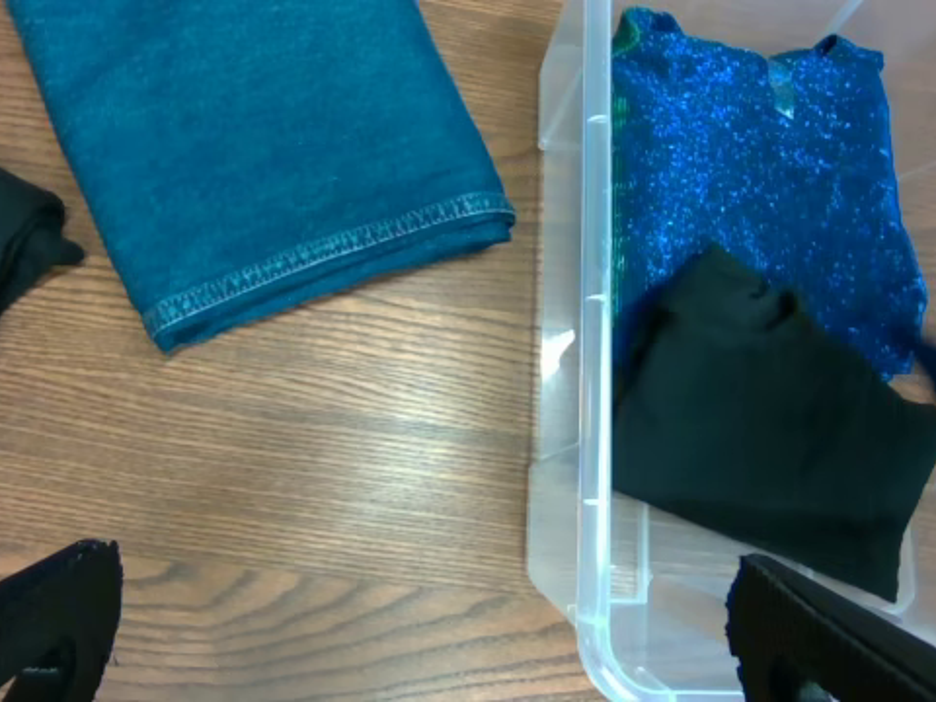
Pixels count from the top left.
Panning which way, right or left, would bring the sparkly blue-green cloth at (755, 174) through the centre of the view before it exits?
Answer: right
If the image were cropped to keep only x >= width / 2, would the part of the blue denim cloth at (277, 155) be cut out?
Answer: yes
